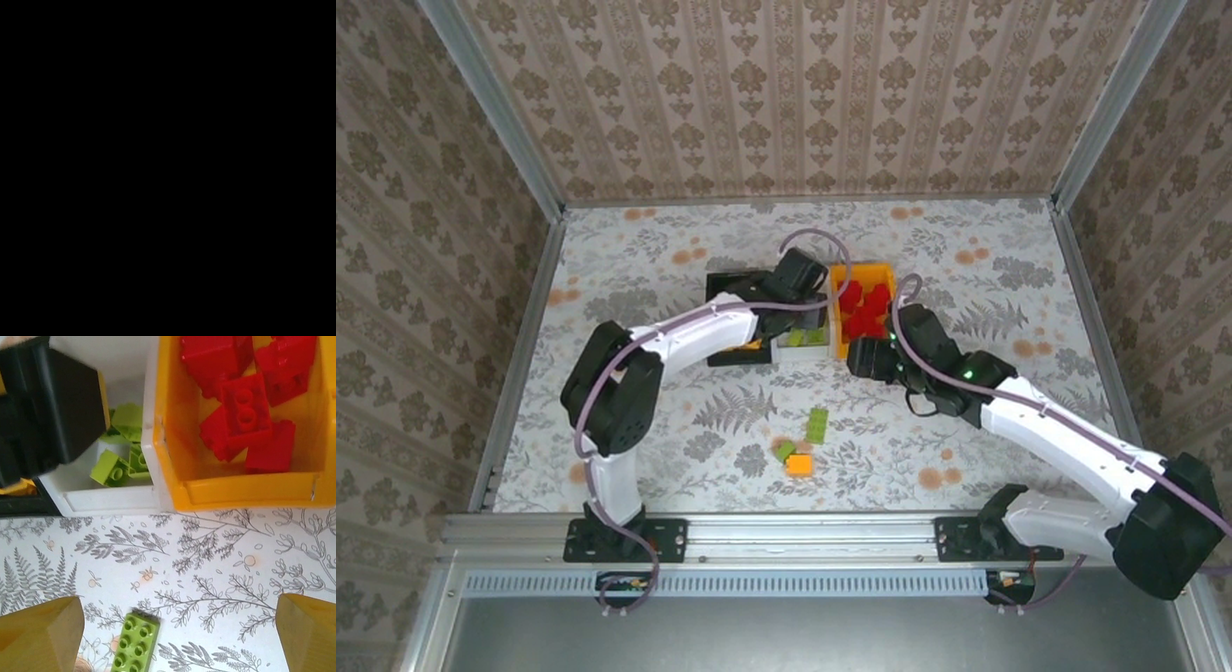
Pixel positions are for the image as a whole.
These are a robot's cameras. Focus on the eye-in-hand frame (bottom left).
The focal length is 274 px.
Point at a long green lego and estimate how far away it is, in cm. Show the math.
Position in the image: (136, 644)
Edge pixels: (119, 639), (154, 648)
Apparent span = √((154 − 119)² + (648 − 639)²) = 36 px
Physical span ≈ 3.2 cm
Depth = focal length × physical span ÷ apparent span = 274 × 3.2 ÷ 36 = 24.4 cm
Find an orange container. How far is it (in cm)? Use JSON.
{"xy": [251, 494], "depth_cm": 20.1}
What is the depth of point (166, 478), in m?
0.208
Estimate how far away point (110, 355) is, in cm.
28.3
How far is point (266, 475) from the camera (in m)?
0.193
